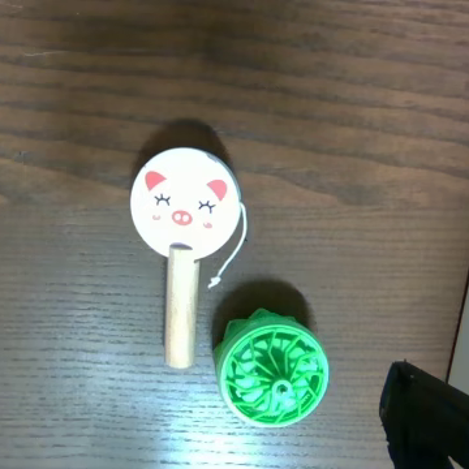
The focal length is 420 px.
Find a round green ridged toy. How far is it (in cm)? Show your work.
Location: (270, 358)
Edges: (220, 391), (321, 346)
Size in the image = √((321 − 220)² + (391 − 346)²) = 111 px
Real size ≈ 5.0 cm
Distance from the camera = focal length × real size / size in the image = 420 × 5.0 / 111 = 18.9 cm
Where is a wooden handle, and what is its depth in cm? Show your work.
Location: (184, 266)
Edges: (178, 368), (184, 247)
Size in the image = √((184 − 178)² + (368 − 247)²) = 121 px
Real size ≈ 5.9 cm
Distance from the camera = focal length × real size / size in the image = 420 × 5.9 / 121 = 20.5 cm
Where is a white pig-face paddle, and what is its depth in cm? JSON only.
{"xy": [186, 207], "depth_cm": 18.8}
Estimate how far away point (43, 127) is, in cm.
20.0
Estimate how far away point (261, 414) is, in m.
0.193
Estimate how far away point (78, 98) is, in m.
0.198
